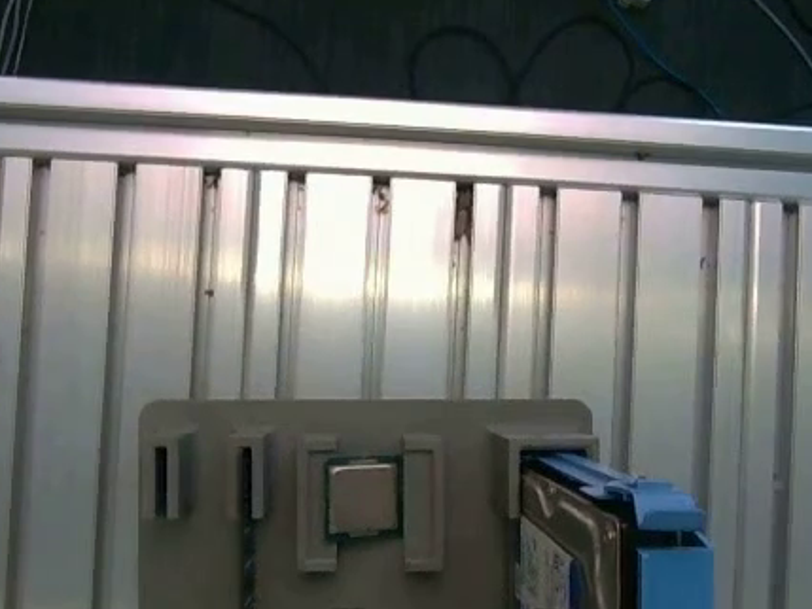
Input: When you look at this photo, can you tell me which of the two, the small square processor chip at (360, 498) or the disk at (570, 551), is positioned farther away from the camera that took it?
Output: small square processor chip
Input: How wide should I open the fingers to get around the small square processor chip at (360, 498) in cm? Round it.
Output: 3
